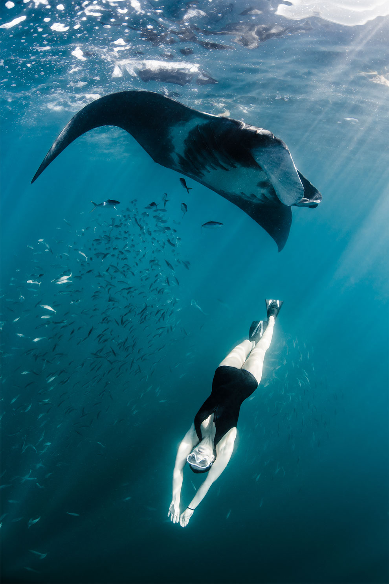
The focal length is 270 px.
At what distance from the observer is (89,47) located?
369 inches

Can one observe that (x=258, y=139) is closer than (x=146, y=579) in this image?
Yes

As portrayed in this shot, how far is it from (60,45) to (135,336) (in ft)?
39.9

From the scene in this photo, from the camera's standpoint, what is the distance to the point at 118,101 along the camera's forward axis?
3.30 meters

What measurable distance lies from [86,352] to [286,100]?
14.7 m

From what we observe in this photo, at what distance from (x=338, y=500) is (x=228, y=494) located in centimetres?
902

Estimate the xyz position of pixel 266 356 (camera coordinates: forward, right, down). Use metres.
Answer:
(12.65, 3.36, 3.00)

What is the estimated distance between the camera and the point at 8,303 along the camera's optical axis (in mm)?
16266

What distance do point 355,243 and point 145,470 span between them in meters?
74.4

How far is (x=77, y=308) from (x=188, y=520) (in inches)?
634

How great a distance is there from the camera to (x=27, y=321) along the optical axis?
15.5m

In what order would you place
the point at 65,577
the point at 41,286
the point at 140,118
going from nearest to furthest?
the point at 140,118
the point at 65,577
the point at 41,286

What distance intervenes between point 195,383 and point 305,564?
8805 millimetres

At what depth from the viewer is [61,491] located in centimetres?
818

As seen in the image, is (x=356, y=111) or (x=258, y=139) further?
(x=356, y=111)

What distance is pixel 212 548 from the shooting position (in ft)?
32.8

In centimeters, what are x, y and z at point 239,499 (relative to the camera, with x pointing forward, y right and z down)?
(1112, 185, 843)

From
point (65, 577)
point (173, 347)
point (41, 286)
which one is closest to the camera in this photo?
point (65, 577)

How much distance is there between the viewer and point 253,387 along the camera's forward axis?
380 centimetres

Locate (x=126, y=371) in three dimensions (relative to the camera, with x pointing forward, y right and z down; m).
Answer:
(11.62, -2.90, 3.36)

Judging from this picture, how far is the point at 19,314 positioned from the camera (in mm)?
15602

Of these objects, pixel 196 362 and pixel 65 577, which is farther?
pixel 196 362

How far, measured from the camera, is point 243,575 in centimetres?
991
